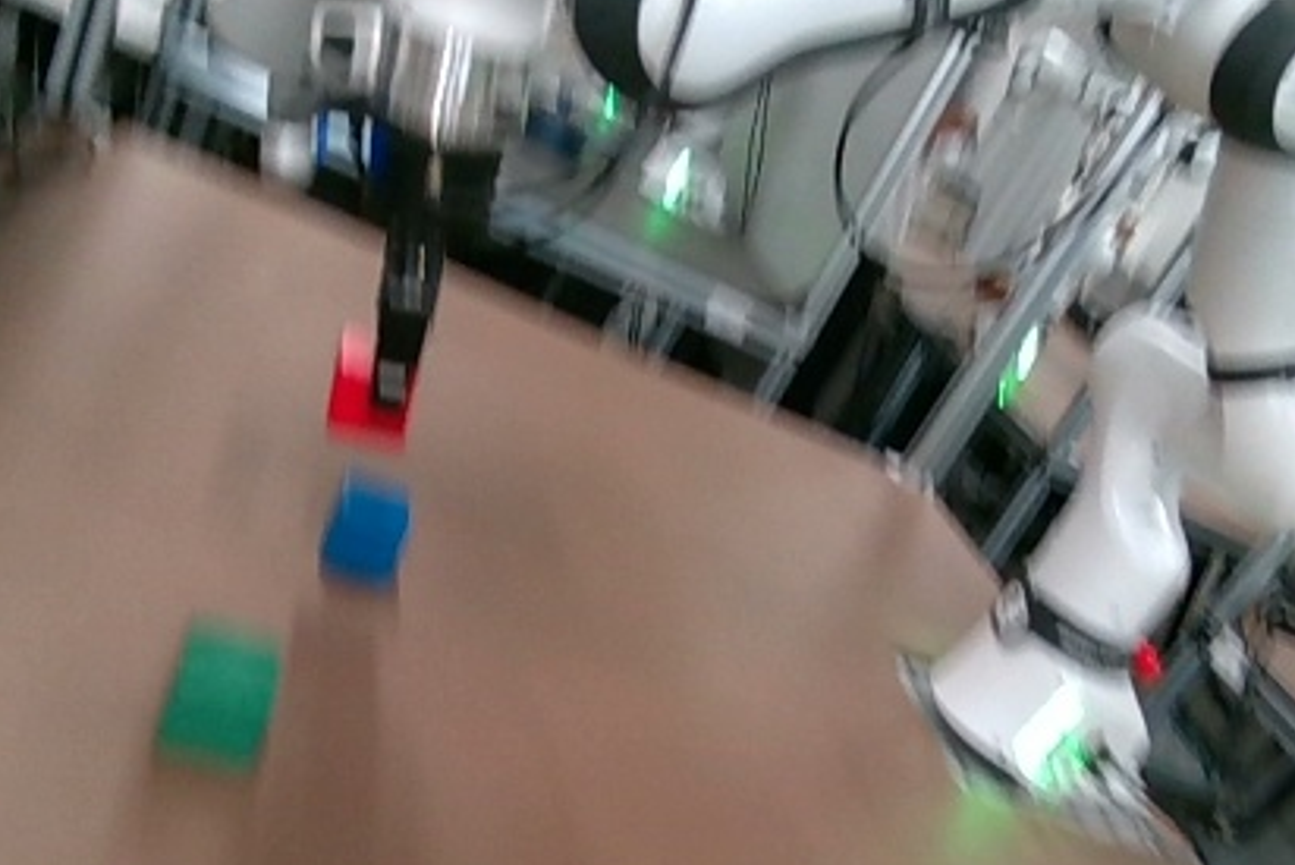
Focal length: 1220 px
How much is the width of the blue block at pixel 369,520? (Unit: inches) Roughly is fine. Approx. 2 in.
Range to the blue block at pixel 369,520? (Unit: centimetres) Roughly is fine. Approx. 84 cm.
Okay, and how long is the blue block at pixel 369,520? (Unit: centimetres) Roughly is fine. Approx. 7 cm.
